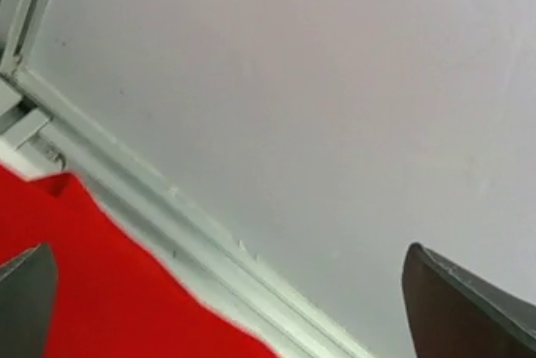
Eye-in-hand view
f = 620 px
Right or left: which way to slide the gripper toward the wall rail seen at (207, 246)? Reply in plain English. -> To line up with the wall rail seen at (207, 246), the gripper must shift left.
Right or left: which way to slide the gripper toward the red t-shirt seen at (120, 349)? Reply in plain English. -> To line up with the red t-shirt seen at (120, 349), the gripper must shift left.
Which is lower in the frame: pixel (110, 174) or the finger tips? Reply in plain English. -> The finger tips are lower in the frame.
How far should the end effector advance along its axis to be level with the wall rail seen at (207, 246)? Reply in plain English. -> In the pointing direction, the distance still to close between the jaws and the wall rail seen at (207, 246) is 105 millimeters.
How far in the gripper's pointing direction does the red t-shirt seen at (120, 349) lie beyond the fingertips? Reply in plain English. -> Ignoring sideways offset, the red t-shirt seen at (120, 349) is ahead of the fingertips along the gripper's pointing direction by 32 millimeters.
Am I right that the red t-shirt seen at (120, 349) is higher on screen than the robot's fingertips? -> No.
